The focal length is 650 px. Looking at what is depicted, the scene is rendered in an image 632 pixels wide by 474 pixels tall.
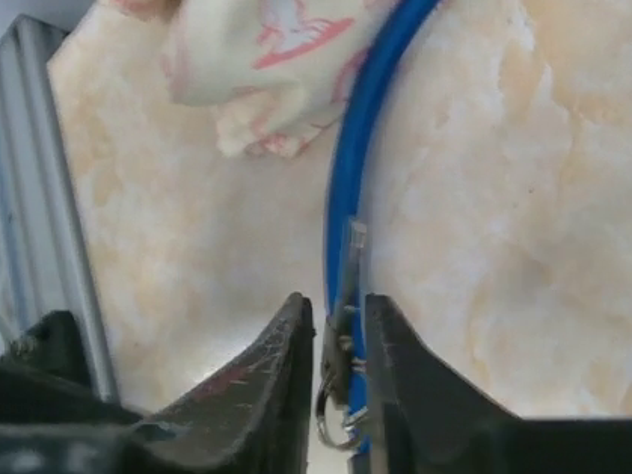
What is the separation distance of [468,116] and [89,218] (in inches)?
9.46

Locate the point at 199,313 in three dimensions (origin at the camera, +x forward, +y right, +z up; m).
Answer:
(0.311, -0.054, -0.035)

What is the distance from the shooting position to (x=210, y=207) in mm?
313

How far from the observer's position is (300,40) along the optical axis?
0.217 m

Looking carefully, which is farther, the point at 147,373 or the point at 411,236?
the point at 147,373

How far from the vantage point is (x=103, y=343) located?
14.31 inches

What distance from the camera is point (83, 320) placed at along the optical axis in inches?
14.51

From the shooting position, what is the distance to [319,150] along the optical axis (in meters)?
0.271

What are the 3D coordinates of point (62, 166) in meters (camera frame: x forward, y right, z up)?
(0.408, -0.154, 0.043)

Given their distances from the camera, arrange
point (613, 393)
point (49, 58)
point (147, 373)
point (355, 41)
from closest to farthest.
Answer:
1. point (613, 393)
2. point (355, 41)
3. point (147, 373)
4. point (49, 58)

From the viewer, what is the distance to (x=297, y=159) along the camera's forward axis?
0.914ft

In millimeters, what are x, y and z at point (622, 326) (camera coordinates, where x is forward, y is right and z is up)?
(187, 90, -26)

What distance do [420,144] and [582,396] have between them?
103mm

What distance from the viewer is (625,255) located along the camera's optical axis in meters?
0.188

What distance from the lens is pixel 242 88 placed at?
0.240m

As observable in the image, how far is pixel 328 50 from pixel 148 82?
166 millimetres

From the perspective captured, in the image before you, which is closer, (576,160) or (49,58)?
(576,160)

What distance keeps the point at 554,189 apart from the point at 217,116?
0.153 m

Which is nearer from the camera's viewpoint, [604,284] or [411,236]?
[604,284]

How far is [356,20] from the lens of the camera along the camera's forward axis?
0.216 meters

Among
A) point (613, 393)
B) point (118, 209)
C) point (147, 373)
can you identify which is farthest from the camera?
point (118, 209)

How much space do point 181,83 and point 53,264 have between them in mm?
199

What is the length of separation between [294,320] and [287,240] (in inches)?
6.15
